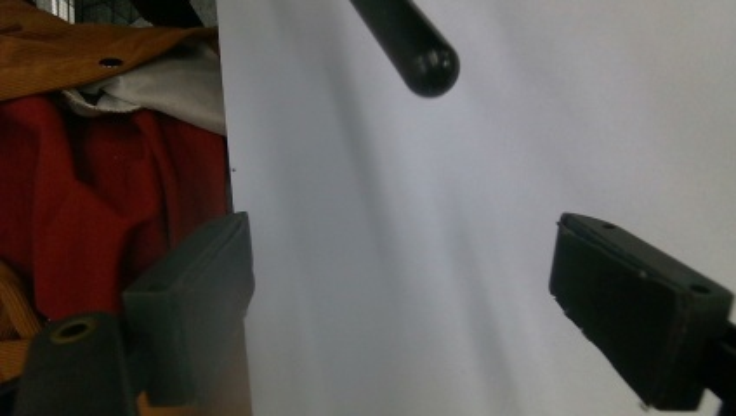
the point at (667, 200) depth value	6 inches.
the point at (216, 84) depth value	12 inches.
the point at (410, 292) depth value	7 inches.
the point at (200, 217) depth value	11 inches.
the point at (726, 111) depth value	6 inches.
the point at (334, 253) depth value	7 inches.
